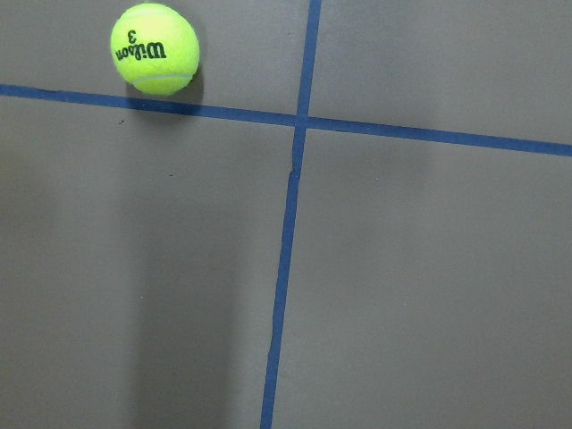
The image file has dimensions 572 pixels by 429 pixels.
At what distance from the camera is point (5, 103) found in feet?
1.22

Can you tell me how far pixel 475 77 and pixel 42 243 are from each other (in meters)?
0.41

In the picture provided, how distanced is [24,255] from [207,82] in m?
0.23

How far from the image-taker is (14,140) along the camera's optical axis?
37.1 cm

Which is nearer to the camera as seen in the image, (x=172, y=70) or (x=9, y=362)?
(x=172, y=70)

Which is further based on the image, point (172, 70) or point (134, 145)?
point (134, 145)

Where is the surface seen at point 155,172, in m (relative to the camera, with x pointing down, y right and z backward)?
(-0.036, -0.117, -0.368)

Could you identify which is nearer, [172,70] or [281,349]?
[172,70]

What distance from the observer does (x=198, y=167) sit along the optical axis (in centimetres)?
36.6

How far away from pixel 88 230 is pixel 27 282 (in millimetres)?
74

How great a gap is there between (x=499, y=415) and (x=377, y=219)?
20.2cm

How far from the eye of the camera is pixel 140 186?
0.37 m

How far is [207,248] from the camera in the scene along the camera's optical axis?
367 mm

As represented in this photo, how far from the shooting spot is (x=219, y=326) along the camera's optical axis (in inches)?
14.45

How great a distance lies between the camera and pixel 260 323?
366 mm

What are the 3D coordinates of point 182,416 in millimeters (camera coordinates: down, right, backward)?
(181, -93, -369)

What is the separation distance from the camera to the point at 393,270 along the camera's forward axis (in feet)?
1.19

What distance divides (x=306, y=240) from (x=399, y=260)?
84 mm

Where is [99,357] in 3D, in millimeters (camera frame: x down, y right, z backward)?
(129, -168, -371)

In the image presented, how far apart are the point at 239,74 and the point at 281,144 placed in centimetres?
7.2

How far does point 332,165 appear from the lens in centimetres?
36.3
